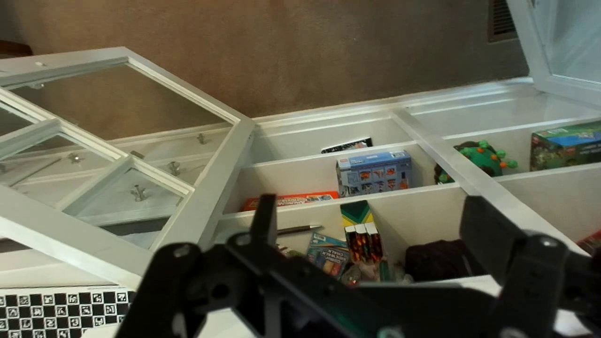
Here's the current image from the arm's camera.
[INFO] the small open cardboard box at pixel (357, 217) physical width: 6.1 centimeters
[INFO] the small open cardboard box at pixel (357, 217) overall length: 12.2 centimeters
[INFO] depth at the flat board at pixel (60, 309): 56.8 centimeters
